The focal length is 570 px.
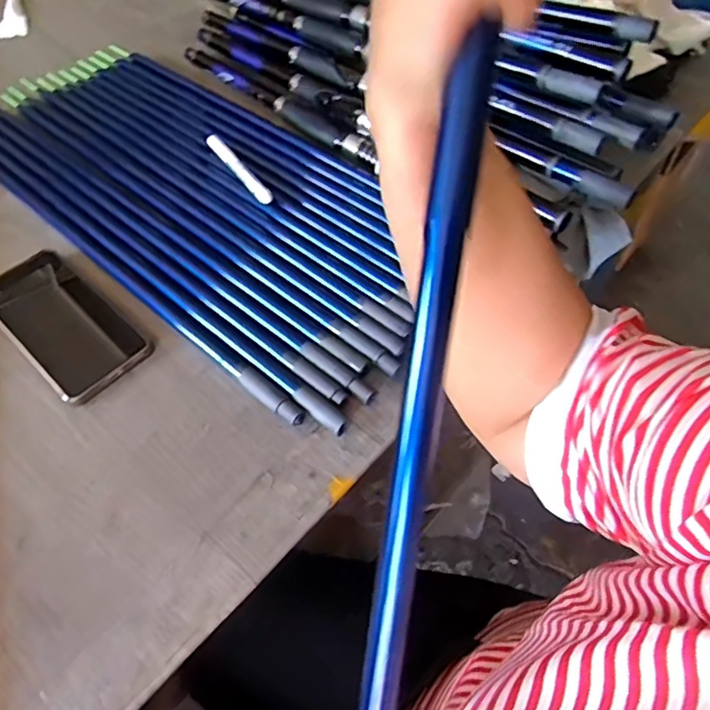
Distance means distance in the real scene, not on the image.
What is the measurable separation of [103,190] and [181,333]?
0.693 feet

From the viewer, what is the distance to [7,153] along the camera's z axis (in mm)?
609

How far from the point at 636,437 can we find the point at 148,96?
0.643 meters

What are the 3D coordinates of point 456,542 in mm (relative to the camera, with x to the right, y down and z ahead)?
(200, 370, 1117)

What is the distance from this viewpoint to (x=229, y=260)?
505mm

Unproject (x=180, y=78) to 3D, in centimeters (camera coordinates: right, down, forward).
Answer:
(-20.8, -33.0, 67.8)

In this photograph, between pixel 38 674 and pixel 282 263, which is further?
pixel 282 263

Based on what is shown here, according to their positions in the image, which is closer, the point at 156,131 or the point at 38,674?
the point at 38,674

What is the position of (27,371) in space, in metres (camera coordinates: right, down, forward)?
(-0.259, 0.013, 0.449)

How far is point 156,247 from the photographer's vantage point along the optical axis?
1.696 ft

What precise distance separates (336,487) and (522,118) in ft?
1.180

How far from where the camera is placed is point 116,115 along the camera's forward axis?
0.642 metres

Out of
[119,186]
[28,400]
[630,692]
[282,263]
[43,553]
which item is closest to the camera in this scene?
[630,692]

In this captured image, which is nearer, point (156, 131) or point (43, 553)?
point (43, 553)

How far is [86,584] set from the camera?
1.173ft

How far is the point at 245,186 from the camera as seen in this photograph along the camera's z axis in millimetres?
549

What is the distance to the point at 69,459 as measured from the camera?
41.0 centimetres

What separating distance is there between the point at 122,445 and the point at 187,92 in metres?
0.441

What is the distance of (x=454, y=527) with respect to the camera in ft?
3.370

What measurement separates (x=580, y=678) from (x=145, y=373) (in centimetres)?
35.3

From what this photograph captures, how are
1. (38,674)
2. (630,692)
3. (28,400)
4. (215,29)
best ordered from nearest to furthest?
(630,692)
(38,674)
(28,400)
(215,29)

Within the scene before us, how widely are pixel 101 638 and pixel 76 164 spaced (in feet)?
1.532

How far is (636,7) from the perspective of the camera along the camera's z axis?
2.091 feet
